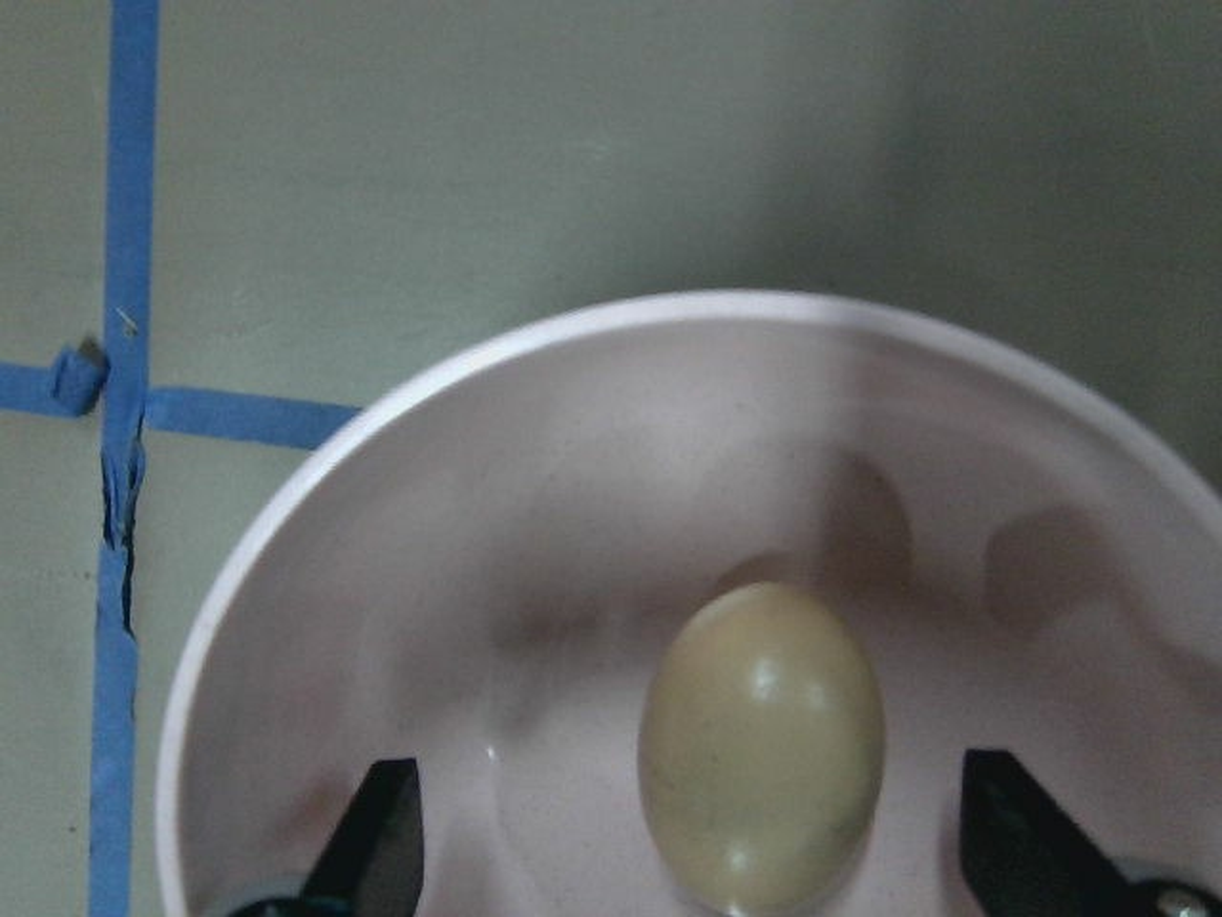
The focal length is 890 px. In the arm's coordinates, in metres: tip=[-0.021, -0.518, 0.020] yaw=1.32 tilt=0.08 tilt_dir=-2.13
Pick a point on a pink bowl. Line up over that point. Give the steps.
Pink bowl: pixel (287, 554)
Going straight down, the gripper lands at: (684, 779)
Error right in the picture ≈ -0.053 m
Error up in the picture ≈ 0.049 m
Picture right, in the arm's axes = (cos(yaw), sin(yaw)) = (cos(1.32), sin(1.32)) = (0.248, 0.969)
Picture up, in the arm's axes = (-sin(yaw), cos(yaw)) = (-0.969, 0.248)
Move = error right × picture right + error up × picture up = -0.053 × (0.248, 0.969) + 0.049 × (-0.969, 0.248) = (-0.061, -0.039) m
Goal = tip + move = (-0.021, -0.518) + (-0.061, -0.039) = (-0.082, -0.557) m
Distance to move = √((-0.061)² + (-0.039)²) = 0.072 m
Lined up to begin with (within 0.02 m)? 0.072 ≥ 0.02, so no
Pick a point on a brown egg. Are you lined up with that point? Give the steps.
Brown egg: pixel (766, 744)
Going straight down, the gripper lands at: (684, 779)
Error right in the picture ≈ 0.013 m
Error up in the picture ≈ 0.013 m
Picture right, in the arm's axes = (cos(yaw), sin(yaw)) = (cos(1.32), sin(1.32)) = (0.248, 0.969)
Picture up, in the arm's axes = (-sin(yaw), cos(yaw)) = (-0.969, 0.248)
Move = error right × picture right + error up × picture up = 0.013 × (0.248, 0.969) + 0.013 × (-0.969, 0.248) = (-0.009, 0.016) m
Goal = tip + move = (-0.021, -0.518) + (-0.009, 0.016) = (-0.030, -0.502) m
Distance to move = √((-0.009)² + 0.016²) = 0.018 m
Lined up (within 0.02 m)? 0.018 < 0.02, so yes
